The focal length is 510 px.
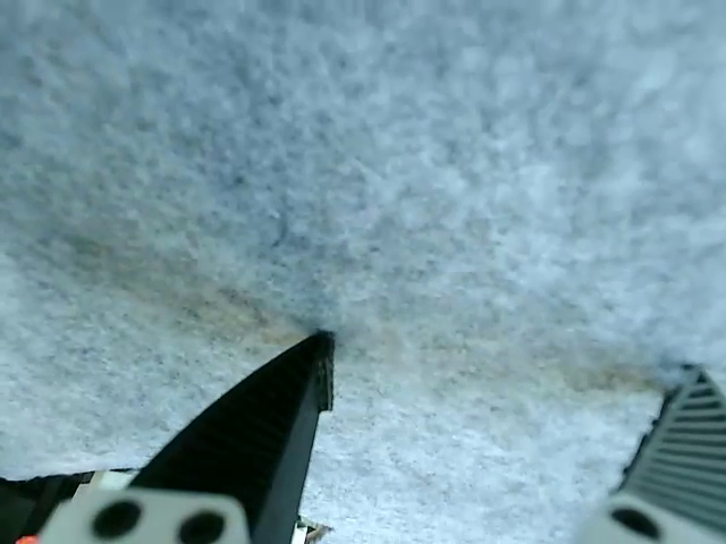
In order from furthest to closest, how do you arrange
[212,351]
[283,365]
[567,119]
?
[212,351], [283,365], [567,119]

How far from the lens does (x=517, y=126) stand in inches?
3.02

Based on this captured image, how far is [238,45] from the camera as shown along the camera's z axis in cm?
7.6

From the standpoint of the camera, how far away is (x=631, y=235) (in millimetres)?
88

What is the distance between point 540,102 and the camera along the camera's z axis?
73 mm

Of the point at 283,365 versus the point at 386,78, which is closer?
the point at 386,78

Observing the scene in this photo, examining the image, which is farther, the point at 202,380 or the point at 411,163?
the point at 202,380

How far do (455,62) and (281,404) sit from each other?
0.233 feet

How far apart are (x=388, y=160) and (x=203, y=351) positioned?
0.09 meters

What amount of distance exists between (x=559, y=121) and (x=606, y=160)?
0.40 inches

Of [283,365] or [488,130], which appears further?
[283,365]

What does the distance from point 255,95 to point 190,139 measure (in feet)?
0.04

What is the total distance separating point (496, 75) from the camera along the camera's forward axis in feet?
0.23

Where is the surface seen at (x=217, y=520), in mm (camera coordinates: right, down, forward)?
(-21, 36, 74)

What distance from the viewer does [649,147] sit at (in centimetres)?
7.5

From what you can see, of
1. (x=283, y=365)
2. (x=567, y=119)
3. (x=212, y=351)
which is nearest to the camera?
(x=567, y=119)

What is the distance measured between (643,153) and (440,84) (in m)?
0.03

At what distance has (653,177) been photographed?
7.8cm

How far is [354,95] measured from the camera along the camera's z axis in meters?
0.08

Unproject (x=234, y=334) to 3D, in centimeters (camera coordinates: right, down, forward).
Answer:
(-3.4, 1.6, 13.2)

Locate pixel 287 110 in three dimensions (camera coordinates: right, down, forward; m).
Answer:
(-0.012, -0.026, 0.082)

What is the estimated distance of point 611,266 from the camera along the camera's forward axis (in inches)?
3.45

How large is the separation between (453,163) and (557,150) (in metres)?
0.02
